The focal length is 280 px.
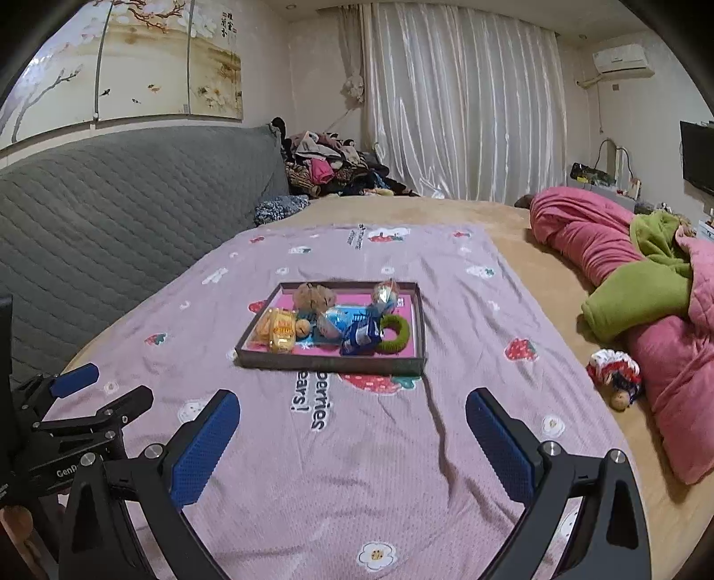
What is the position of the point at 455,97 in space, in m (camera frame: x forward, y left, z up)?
(1.881, -0.958, 2.041)

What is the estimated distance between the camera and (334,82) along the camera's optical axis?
6.733ft

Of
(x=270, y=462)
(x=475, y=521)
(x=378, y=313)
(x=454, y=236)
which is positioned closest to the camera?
(x=475, y=521)

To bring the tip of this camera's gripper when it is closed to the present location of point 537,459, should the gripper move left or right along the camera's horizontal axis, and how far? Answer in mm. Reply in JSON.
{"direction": "right", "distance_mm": 54}

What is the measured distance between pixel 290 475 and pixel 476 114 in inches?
116.89

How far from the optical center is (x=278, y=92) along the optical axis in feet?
6.146

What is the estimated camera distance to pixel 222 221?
1084 millimetres

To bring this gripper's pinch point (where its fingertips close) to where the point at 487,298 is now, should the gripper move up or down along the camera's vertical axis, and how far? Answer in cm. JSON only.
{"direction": "up", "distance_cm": 6.6}

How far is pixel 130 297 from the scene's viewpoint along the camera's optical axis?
624 mm

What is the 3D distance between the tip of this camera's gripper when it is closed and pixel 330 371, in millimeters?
291

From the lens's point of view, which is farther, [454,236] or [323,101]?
[323,101]

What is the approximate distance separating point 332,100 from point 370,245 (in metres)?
2.368

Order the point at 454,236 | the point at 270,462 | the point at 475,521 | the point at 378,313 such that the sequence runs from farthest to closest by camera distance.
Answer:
the point at 454,236 > the point at 378,313 > the point at 270,462 > the point at 475,521

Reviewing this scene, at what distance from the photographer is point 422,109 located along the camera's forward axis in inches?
78.14

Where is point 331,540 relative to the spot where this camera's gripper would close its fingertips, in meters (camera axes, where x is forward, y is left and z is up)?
(0.061, 0.023, -0.178)

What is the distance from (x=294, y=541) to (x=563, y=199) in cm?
108.0

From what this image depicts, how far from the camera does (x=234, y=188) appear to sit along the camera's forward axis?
1163mm

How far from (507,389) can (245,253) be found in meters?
0.824

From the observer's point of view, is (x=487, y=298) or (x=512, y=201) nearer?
(x=487, y=298)

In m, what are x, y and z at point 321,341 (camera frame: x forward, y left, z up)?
(0.471, 0.056, -0.052)

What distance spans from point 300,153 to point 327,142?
0.277 m

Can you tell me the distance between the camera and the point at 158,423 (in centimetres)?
30.4

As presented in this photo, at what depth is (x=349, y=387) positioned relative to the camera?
38.2 centimetres

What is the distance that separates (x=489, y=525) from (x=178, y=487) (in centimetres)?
27.7

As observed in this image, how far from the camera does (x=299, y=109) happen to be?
2.224m

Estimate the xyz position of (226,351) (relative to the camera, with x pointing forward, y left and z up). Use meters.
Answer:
(0.459, 0.234, -0.073)
